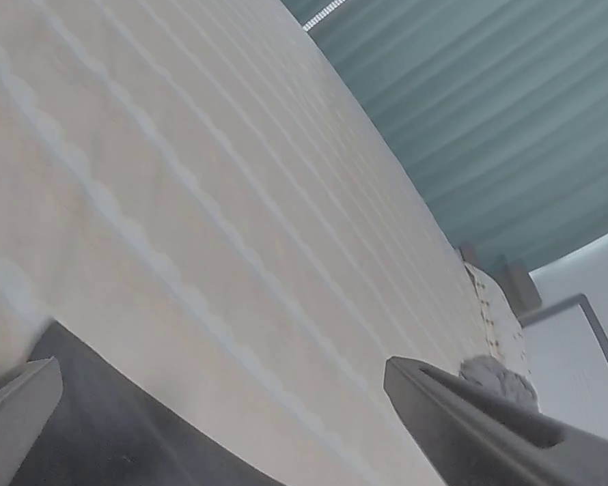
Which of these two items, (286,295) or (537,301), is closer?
(286,295)

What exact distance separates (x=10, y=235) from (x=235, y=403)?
165 mm

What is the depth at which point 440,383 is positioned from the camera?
8.7 cm

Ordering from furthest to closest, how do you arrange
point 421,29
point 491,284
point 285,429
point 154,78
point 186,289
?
point 491,284, point 421,29, point 154,78, point 285,429, point 186,289

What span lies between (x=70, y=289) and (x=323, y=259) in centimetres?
28.7

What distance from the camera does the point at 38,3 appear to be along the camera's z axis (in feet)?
0.594

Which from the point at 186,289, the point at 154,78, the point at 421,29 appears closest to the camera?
the point at 186,289

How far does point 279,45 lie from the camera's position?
710 millimetres

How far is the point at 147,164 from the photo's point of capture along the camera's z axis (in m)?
0.227

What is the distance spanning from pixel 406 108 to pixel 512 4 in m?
0.616

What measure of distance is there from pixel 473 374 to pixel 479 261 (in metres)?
1.351

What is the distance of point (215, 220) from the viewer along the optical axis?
26.9 cm

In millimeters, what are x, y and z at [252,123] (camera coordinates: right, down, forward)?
(-58, -140, 398)

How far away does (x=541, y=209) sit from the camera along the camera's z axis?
1663 millimetres

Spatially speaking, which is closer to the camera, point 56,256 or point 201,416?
point 56,256

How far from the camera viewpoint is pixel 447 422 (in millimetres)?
77

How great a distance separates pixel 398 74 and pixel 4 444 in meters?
1.603

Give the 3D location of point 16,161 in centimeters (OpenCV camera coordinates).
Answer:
(-14.7, -3.9, 14.0)

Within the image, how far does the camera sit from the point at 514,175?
62.19 inches

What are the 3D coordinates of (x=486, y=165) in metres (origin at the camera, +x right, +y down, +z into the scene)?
(0.856, -0.332, 1.575)

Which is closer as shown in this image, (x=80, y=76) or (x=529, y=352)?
(x=80, y=76)

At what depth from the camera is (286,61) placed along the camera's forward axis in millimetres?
686

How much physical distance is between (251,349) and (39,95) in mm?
222
